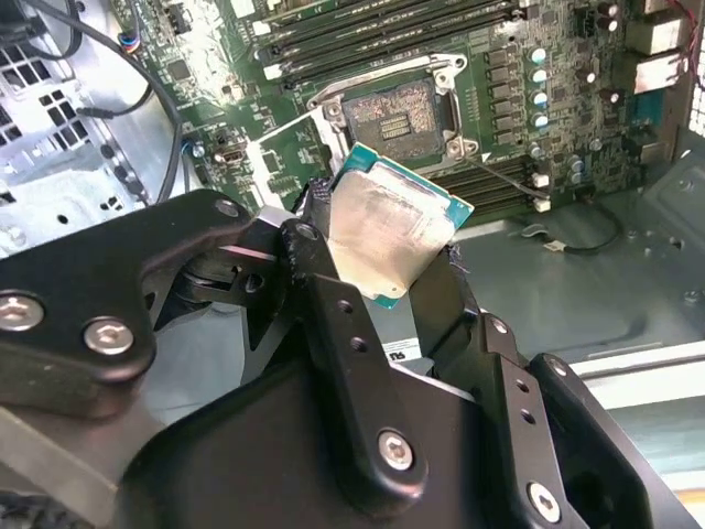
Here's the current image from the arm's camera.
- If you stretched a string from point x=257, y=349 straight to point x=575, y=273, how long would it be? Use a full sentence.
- Point x=257, y=349 and point x=575, y=273 sit about 234 mm from each other.
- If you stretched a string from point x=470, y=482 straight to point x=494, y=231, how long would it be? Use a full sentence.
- Point x=470, y=482 and point x=494, y=231 sit about 278 mm from each other.
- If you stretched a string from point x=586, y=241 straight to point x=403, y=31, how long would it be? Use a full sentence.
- Point x=586, y=241 and point x=403, y=31 sit about 177 mm from each other.
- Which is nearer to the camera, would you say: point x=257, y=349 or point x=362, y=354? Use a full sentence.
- Between point x=257, y=349 and point x=362, y=354, the one that comes first in depth is point x=362, y=354.
